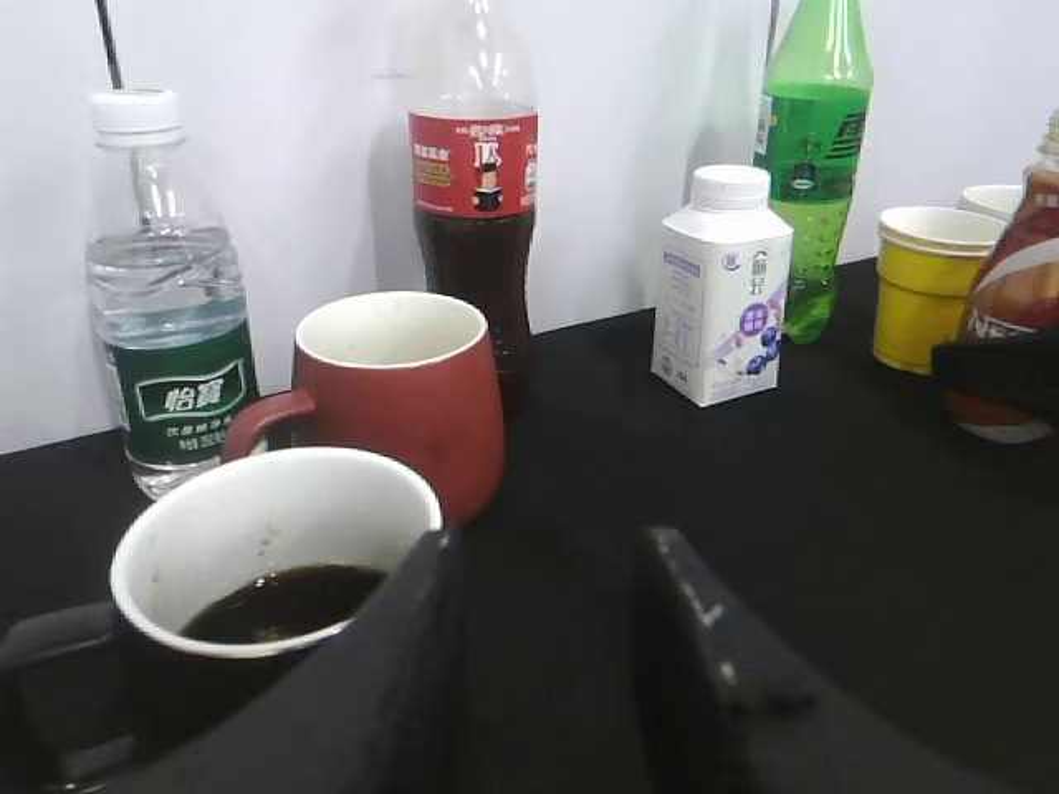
Prompt: Could you estimate how far the yellow cup is from the camera?
[A] 26 centimetres
[B] 45 centimetres
Response: B

Prompt: distance camera the bottle at (167, 296)
[A] 61 centimetres
[B] 32 centimetres
[C] 17 centimetres
[D] 9 centimetres
Response: B

Prompt: How far off is the label at (472, 166) from whoever took this picture?
[A] 17 centimetres
[B] 37 centimetres
[C] 173 centimetres
[D] 80 centimetres
Response: B

Prompt: I'm about to grab the label at (472, 166). How wide is it?
[A] 6 centimetres
[B] 2 centimetres
[C] 3 centimetres
Response: A

